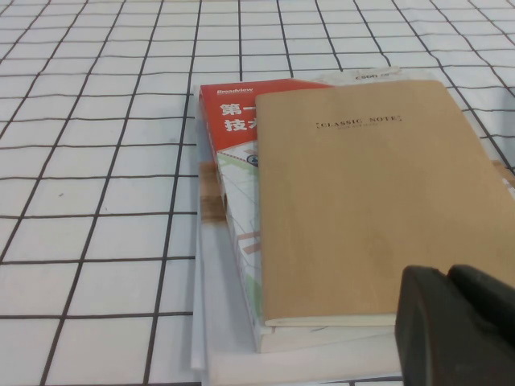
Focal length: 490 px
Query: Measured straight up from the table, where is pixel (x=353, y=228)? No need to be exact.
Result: approx. 0.03 m
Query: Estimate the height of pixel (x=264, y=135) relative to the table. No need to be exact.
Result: approx. 0.03 m
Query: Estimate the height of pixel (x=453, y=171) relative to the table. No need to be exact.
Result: approx. 0.04 m
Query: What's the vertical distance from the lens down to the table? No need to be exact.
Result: approx. 0.22 m
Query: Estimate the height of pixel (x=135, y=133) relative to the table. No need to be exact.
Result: approx. 0.00 m
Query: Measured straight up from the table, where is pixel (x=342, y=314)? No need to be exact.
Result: approx. 0.03 m
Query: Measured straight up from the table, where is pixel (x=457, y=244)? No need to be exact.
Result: approx. 0.04 m
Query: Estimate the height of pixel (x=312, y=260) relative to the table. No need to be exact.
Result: approx. 0.03 m
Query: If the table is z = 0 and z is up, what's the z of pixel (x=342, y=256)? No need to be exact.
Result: approx. 0.03 m
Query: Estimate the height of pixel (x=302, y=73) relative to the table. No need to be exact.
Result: approx. 0.00 m
